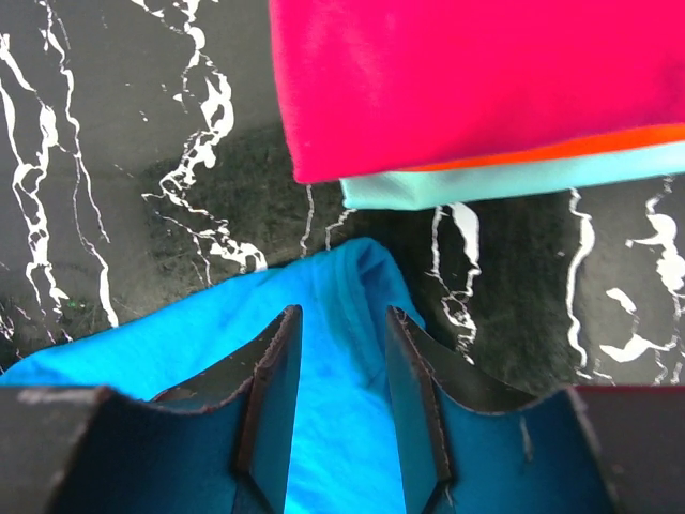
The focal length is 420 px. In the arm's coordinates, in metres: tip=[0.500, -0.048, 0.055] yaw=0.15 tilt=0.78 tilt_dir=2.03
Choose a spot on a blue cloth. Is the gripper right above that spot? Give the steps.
Blue cloth: pixel (344, 459)
Where the gripper would land: (358, 301)
Error right in the image ≈ -0.009 m
Error up in the image ≈ -0.078 m
Image right, in the arm's axes = (cos(yaw), sin(yaw)) = (cos(0.15), sin(0.15)) = (0.989, 0.149)
Image up, in the arm's axes = (-sin(yaw), cos(yaw)) = (-0.149, 0.989)
Move = error right × image right + error up × image up = -0.009 × (0.989, 0.149) + (-0.078) × (-0.149, 0.989) = (0.003, -0.078) m
New position = tip + move = (0.500, -0.048) + (0.003, -0.078) = (0.503, -0.126) m
Distance to move = √(0.003² + (-0.078)²) = 0.078 m
Lined up (within 0.02 m)? 0.078 ≥ 0.02, so no
